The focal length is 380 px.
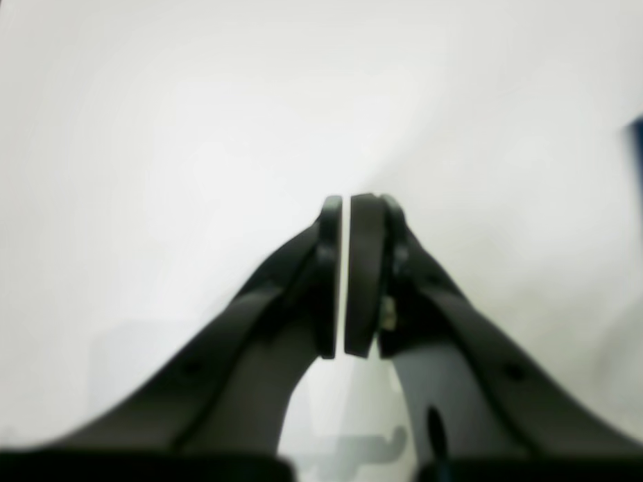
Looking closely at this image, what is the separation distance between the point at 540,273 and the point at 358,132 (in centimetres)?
11.0

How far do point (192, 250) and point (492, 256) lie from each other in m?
0.14

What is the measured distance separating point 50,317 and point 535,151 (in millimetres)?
237

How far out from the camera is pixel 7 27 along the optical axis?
0.623 ft

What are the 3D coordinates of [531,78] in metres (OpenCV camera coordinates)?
(0.103, -0.080, 0.176)

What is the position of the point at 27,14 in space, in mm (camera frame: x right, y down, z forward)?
(-137, -106, 190)

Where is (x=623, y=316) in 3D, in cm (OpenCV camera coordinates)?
(14.5, 3.6, 16.6)

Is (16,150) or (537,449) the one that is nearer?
(537,449)

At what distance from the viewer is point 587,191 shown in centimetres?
17.0

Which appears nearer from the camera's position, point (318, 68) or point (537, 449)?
point (537, 449)

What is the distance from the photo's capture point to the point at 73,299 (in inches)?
7.05

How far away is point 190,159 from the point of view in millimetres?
181

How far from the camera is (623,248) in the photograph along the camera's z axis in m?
0.17

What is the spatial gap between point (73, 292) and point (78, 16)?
12.8 centimetres

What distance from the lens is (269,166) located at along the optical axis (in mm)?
179

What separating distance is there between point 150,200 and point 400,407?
0.15 metres

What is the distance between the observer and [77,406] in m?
0.18

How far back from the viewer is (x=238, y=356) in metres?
0.07

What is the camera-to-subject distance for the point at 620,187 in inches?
6.67

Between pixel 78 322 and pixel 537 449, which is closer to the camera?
pixel 537 449

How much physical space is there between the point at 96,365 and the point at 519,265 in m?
0.20
